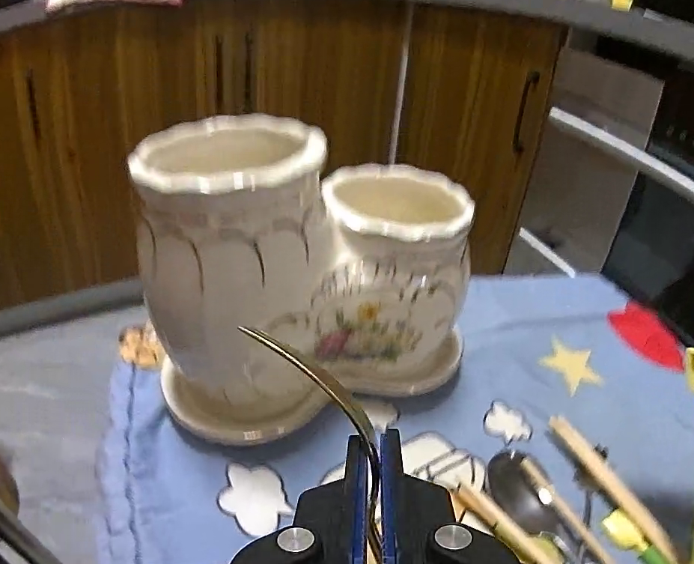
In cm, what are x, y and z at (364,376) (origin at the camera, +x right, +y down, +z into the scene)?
(1.0, 5.3, 25.5)

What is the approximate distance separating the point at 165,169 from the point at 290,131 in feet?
0.199

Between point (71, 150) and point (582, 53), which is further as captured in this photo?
point (71, 150)

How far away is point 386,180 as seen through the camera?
263 millimetres

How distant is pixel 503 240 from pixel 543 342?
1.765 ft

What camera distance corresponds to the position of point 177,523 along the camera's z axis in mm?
193

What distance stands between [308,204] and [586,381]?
23.8 cm

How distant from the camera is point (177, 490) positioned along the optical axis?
0.208 meters

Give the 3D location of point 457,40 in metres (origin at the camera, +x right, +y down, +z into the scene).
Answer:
(0.213, -0.497, 0.826)

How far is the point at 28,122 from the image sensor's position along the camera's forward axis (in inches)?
29.87

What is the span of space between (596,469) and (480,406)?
83 mm

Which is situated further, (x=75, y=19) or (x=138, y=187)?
(x=75, y=19)

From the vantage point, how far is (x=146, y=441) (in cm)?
22.8

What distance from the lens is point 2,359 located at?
0.933 m

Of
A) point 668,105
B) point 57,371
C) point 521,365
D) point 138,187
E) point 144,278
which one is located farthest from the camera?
point 57,371

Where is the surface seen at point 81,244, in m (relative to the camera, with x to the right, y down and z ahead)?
(-0.629, -0.104, 0.966)

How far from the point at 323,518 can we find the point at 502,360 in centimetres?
25.0

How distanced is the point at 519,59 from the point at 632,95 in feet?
0.792

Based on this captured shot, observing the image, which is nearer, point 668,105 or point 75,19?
point 668,105

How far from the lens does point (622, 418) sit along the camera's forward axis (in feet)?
0.871

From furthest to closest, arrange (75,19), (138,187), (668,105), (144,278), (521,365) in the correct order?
(75,19), (668,105), (521,365), (144,278), (138,187)

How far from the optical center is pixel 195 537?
0.188m

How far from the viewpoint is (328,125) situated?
106.0cm
